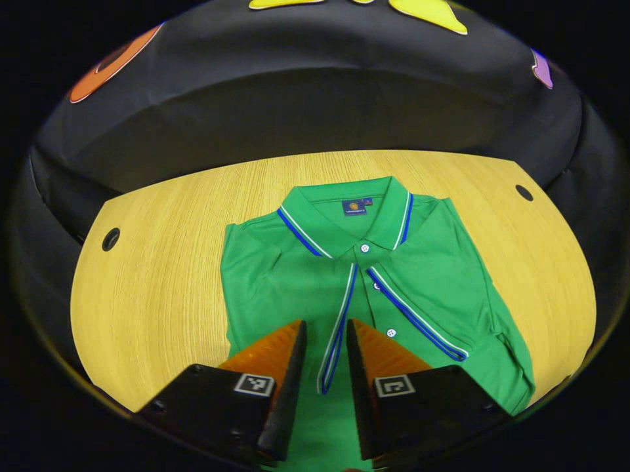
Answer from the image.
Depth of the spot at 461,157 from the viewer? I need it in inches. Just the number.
12.8
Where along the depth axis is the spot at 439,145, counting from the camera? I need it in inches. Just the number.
12.3
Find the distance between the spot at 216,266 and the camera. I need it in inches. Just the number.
8.6
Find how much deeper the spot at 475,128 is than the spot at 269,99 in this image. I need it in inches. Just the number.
1.4
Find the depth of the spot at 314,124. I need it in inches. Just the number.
10.5
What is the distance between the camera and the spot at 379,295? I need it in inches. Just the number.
7.2
